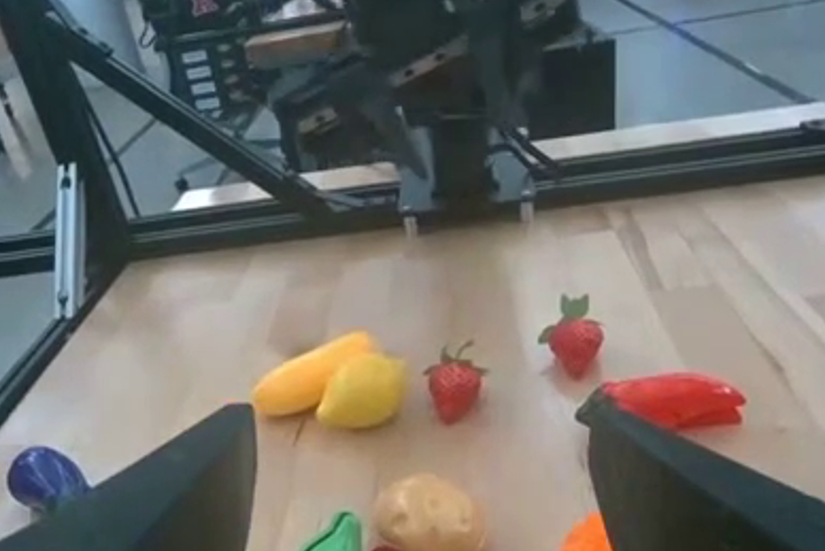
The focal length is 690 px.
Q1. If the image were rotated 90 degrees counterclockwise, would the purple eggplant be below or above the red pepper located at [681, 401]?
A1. below

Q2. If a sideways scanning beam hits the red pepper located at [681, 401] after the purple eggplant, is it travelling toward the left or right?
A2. right

